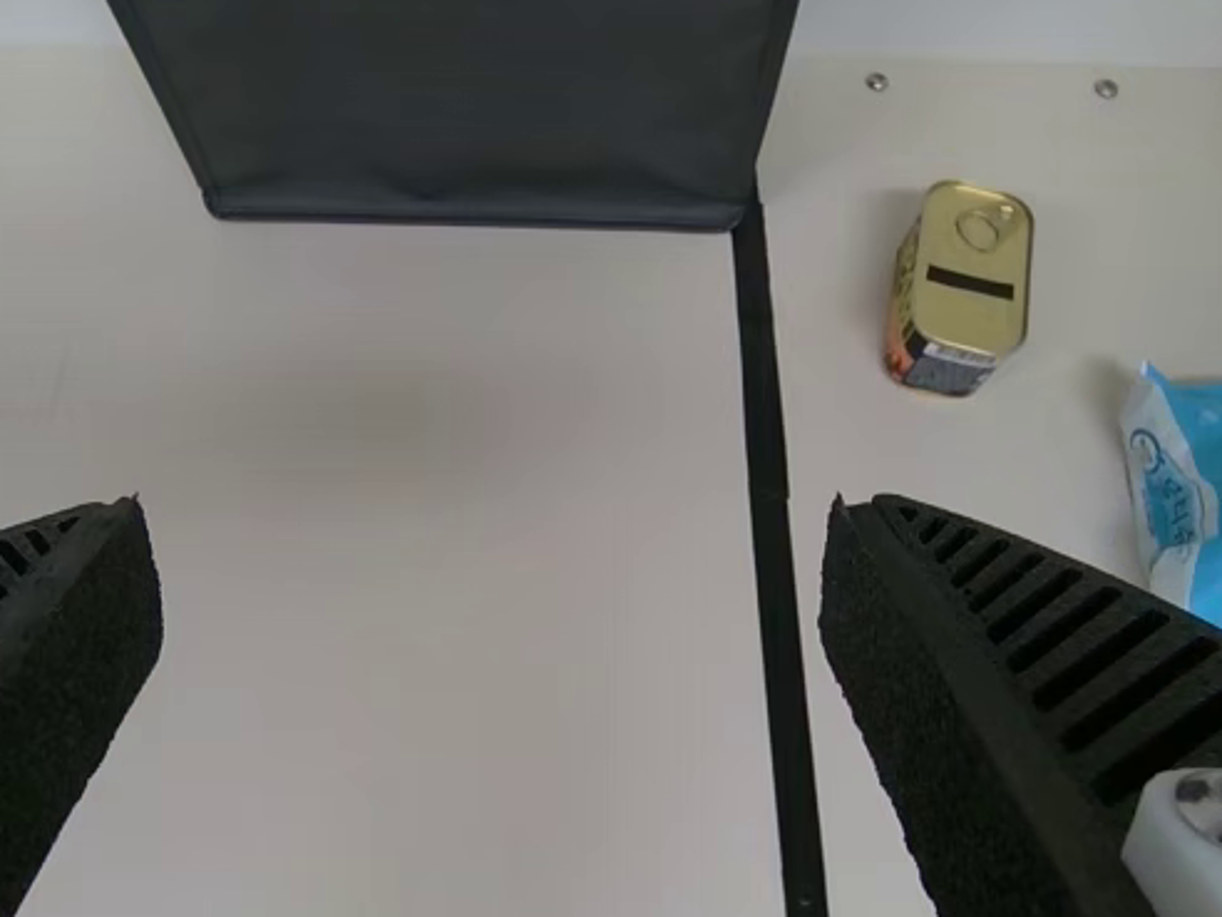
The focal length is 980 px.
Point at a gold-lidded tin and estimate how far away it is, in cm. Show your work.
Position in the image: (959, 296)
Opposite edges: (949, 393), (974, 188)
Span in pixels = sqrt((974 - 949)^2 + (393 - 188)^2) = 207 px
True span: about 10.6 cm
Distance = focal length * true span / span in pixels = 980 * 10.6 / 207 = 50.2 cm
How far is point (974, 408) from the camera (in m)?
0.496
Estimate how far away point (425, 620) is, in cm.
44.4
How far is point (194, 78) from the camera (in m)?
0.451
